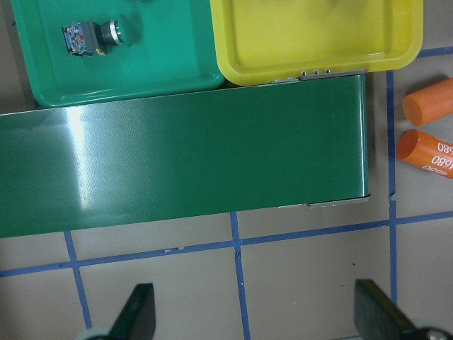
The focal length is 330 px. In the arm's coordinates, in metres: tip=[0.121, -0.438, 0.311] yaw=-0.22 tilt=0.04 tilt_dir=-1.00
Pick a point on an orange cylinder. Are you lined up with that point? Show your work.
Orange cylinder: pixel (428, 104)
Spot straight below the gripper: (233, 190)
Offset right in the image ~ 0.256 m
Offset up in the image ~ 0.099 m
Image right, in the arm's axes = (cos(yaw), sin(yaw)) = (cos(-0.22), sin(-0.22)) = (0.976, -0.218)
Image up, in the arm's axes = (-sin(yaw), cos(yaw)) = (0.218, 0.976)
Move = offset right * image right + offset up * image up = 0.256 * (0.976, -0.218) + 0.099 * (0.218, 0.976) = (0.271, 0.041) m
Target = tip + move = (0.121, -0.438) + (0.271, 0.041) = (0.392, -0.397) m
Length of the move = sqrt(0.271**2 + 0.041**2) = 0.274 m
Lined up (within 0.02 m)? 0.274 >= 0.02, so no
